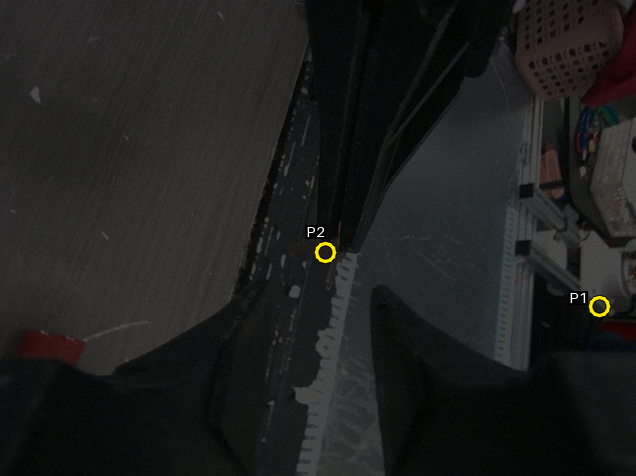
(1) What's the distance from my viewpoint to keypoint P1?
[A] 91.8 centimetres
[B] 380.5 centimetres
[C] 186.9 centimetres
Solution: A
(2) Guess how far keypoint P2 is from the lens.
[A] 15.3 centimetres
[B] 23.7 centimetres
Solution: A
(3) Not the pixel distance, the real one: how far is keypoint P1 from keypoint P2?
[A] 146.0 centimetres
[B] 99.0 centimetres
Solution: B
